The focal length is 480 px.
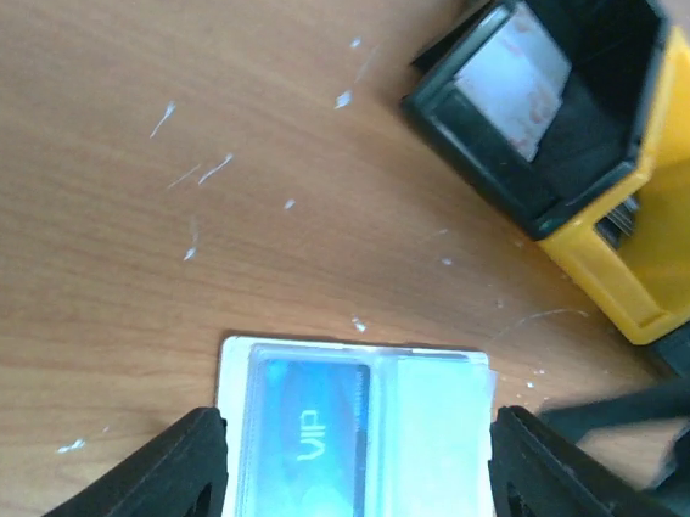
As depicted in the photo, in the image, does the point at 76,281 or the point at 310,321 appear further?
the point at 310,321

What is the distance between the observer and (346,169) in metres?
0.25

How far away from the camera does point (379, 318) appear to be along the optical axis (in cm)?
25.0

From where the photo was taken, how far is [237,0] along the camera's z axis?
9.32 inches

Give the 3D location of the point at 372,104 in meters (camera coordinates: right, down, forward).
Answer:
(0.016, -0.088, 0.271)

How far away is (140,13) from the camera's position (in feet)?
0.69

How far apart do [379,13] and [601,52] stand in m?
0.18

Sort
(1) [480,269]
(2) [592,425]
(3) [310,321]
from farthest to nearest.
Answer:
(1) [480,269], (3) [310,321], (2) [592,425]

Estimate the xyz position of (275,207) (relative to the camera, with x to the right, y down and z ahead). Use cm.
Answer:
(-3.3, -2.4, 22.9)

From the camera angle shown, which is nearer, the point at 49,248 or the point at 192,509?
the point at 192,509

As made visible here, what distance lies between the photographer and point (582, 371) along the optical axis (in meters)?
0.33

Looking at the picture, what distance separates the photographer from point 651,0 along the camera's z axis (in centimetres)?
30.7

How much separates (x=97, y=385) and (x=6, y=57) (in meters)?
0.13

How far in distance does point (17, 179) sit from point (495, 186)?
0.741ft

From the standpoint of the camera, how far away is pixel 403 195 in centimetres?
27.2

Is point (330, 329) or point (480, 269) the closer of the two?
point (330, 329)

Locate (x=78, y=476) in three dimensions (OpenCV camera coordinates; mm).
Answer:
(-96, 79, 170)

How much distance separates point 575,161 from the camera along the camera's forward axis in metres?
0.29

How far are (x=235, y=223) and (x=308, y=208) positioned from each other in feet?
0.13

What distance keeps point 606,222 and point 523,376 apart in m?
0.15

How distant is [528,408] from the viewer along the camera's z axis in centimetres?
29.8

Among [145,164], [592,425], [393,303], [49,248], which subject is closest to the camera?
[592,425]

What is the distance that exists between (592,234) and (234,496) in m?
0.24
